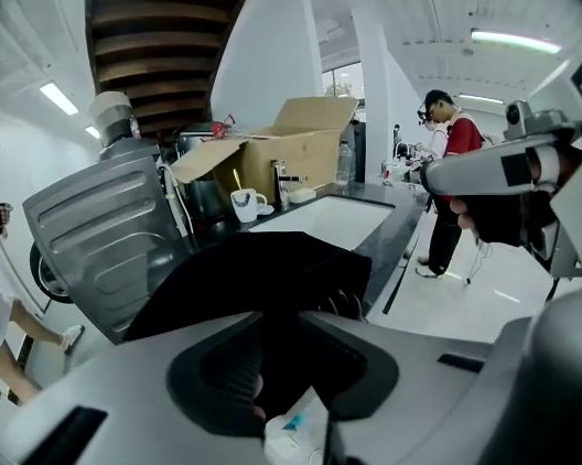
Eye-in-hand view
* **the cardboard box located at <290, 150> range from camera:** 0.624 m
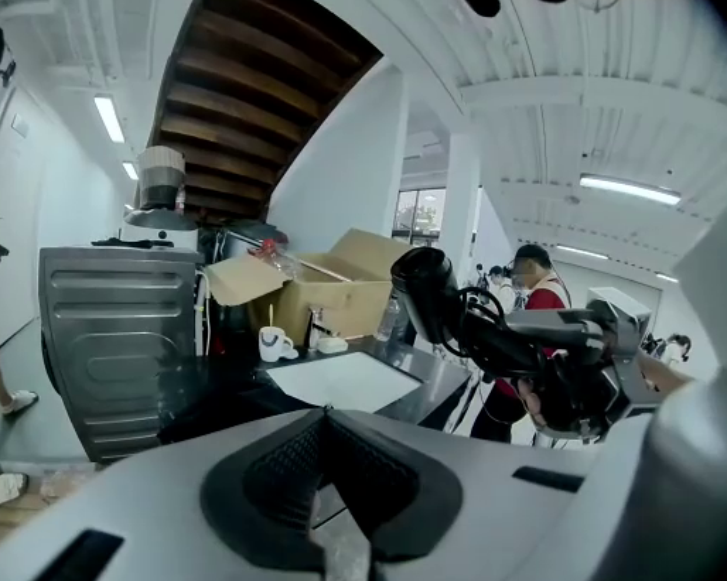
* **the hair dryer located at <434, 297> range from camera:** 0.238 m
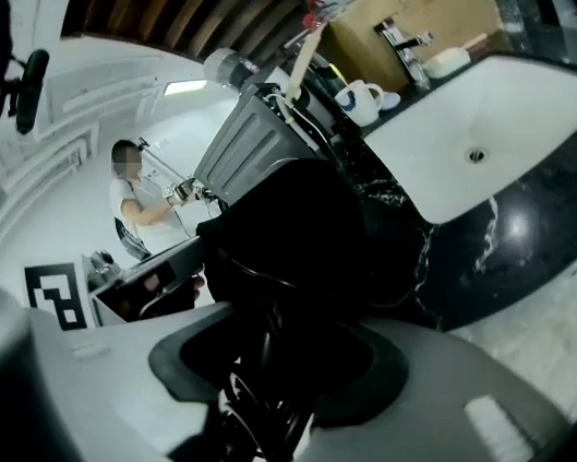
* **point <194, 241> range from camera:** 0.165 m
